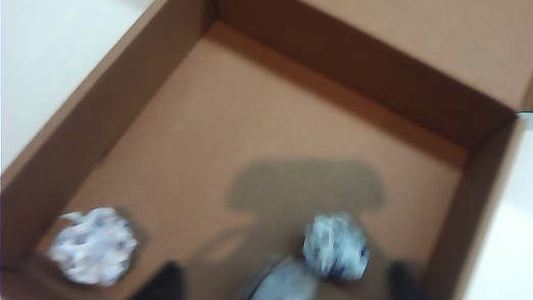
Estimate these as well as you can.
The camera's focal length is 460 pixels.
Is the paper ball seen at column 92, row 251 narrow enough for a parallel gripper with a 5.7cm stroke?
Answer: yes
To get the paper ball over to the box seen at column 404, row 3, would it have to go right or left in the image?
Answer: right
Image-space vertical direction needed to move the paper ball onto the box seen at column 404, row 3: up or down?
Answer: up
